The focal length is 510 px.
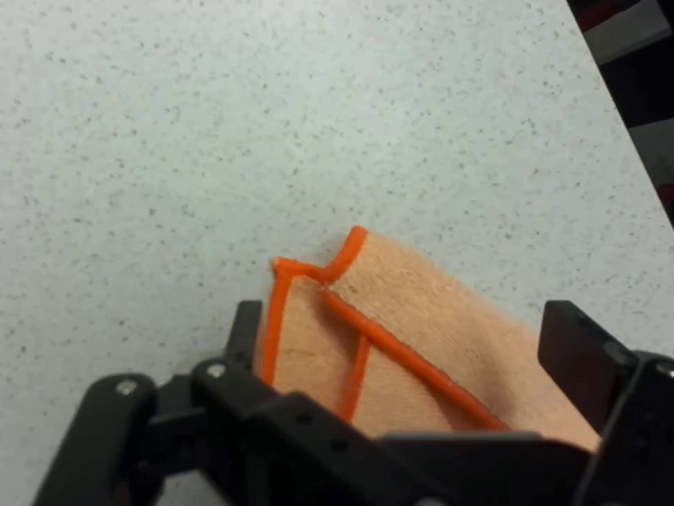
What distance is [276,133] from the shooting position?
0.206 m

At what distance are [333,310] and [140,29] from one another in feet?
0.437

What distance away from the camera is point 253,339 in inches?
5.15

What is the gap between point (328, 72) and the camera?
0.209 meters

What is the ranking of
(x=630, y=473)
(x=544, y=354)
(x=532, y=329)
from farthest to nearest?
(x=532, y=329) → (x=544, y=354) → (x=630, y=473)

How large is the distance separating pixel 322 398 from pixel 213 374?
0.319 feet

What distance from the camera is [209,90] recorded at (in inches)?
7.91

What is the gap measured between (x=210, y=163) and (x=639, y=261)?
191 mm

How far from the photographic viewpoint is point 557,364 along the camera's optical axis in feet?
0.509

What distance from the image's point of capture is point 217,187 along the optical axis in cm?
20.3

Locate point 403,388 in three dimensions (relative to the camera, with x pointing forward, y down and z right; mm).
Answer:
(202, 53, 25)

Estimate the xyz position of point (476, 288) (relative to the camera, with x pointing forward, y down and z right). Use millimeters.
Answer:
(225, 15, 59)

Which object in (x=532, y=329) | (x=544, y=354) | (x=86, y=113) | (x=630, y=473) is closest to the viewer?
(x=630, y=473)

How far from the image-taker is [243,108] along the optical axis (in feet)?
0.667

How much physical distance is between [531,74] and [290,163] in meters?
0.109

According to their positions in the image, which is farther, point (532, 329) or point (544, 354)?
point (532, 329)

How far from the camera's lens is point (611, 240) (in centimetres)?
23.5

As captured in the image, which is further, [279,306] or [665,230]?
[665,230]

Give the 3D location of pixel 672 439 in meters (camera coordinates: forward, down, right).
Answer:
(0.091, 0.031, 0.056)

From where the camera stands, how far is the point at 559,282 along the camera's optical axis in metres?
0.232

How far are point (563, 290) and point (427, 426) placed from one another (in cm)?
8.6

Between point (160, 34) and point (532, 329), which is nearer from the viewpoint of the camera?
point (160, 34)

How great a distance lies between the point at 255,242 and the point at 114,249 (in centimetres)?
5.6
